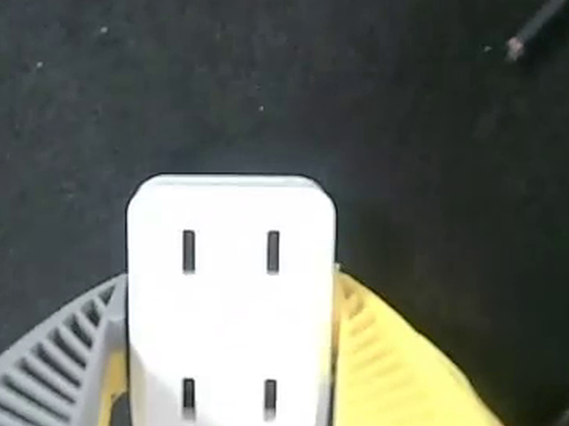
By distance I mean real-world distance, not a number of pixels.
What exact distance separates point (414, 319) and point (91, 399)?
0.180 ft

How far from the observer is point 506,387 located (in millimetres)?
123

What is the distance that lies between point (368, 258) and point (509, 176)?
0.026 metres

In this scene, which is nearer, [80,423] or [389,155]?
[80,423]

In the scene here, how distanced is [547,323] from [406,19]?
2.10 inches

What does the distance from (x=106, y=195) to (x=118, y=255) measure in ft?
0.034

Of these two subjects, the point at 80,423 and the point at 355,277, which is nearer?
the point at 80,423

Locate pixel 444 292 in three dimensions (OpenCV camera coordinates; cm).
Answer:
(2.6, 1.3, 12.2)

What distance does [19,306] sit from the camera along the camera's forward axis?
122 mm

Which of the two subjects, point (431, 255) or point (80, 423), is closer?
point (80, 423)

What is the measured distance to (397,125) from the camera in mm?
119

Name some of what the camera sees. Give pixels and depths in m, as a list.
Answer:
- white outlet socket (230, 355): 0.104 m

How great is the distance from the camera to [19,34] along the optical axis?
11.8cm

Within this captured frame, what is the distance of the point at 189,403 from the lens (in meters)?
0.105

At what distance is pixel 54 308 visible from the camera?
122mm

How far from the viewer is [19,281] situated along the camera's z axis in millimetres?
122

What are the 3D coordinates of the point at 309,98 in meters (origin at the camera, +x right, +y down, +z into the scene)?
(0.004, -0.019, 0.119)

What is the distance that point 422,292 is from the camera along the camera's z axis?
4.79 inches
